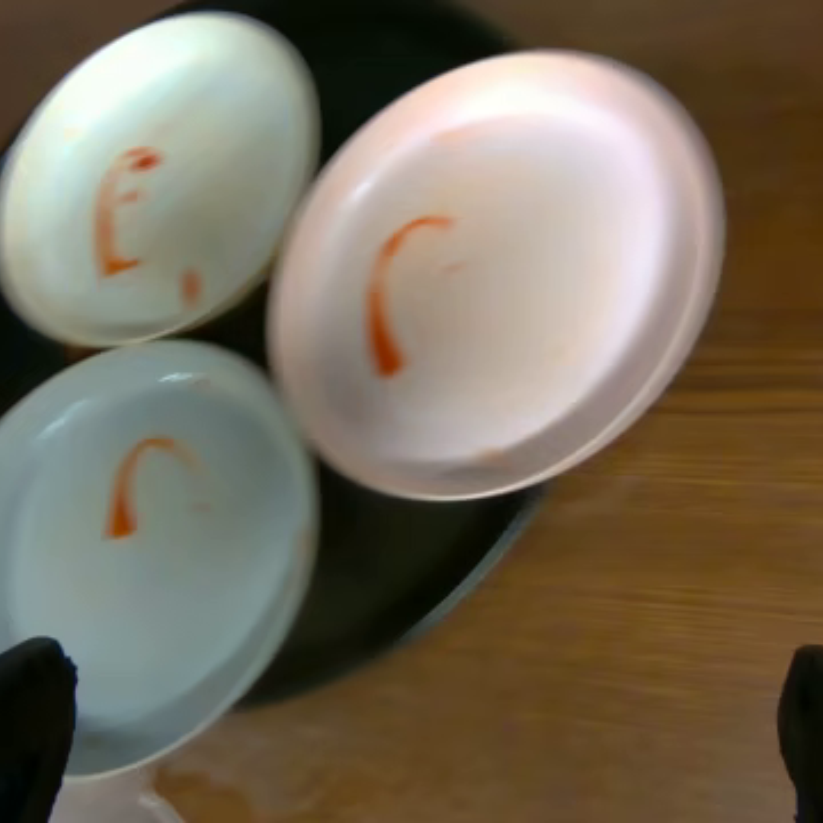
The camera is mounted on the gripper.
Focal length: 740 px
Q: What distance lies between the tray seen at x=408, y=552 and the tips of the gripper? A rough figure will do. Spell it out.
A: Two hundred ten millimetres.
